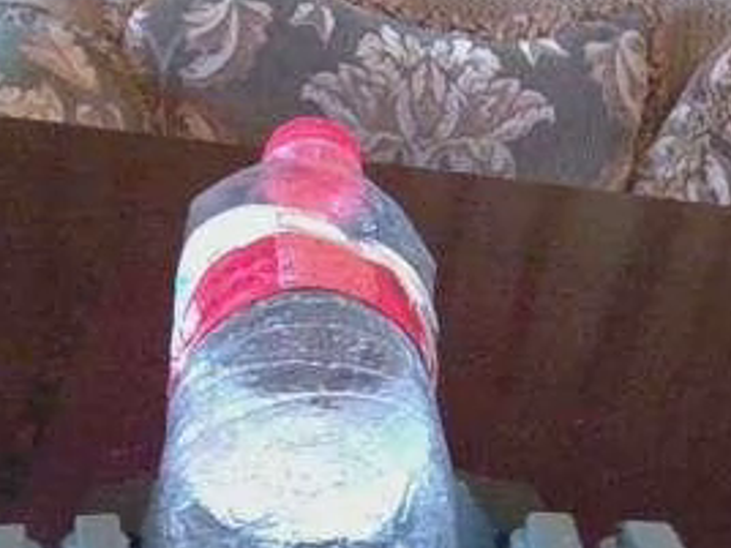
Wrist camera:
Subtracting the depth of the spot at (475,374) from that of the spot at (495,137) gives 1.05 metres.
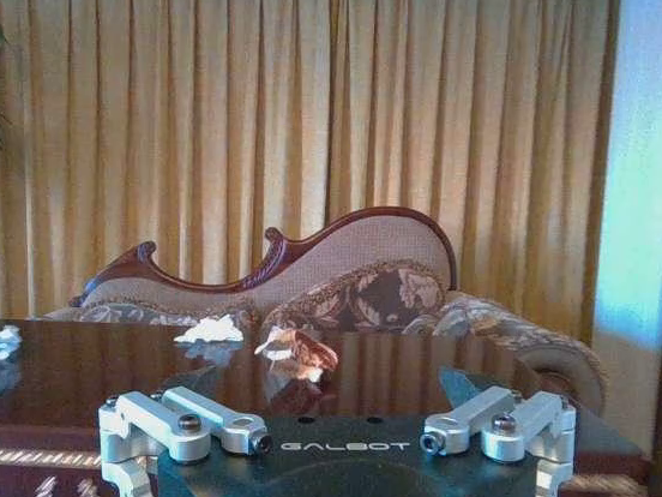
Subtracting the depth of the spot at (329,264) from that of the spot at (28,133) gives 0.49 metres.
